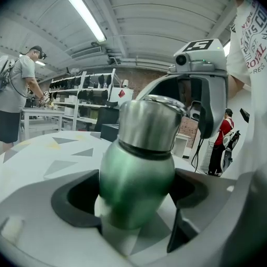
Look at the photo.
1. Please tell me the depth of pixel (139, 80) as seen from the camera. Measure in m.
2.22
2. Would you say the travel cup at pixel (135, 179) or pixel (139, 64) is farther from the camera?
pixel (139, 64)
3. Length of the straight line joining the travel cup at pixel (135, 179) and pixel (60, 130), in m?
1.45
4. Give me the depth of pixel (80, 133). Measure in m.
0.37
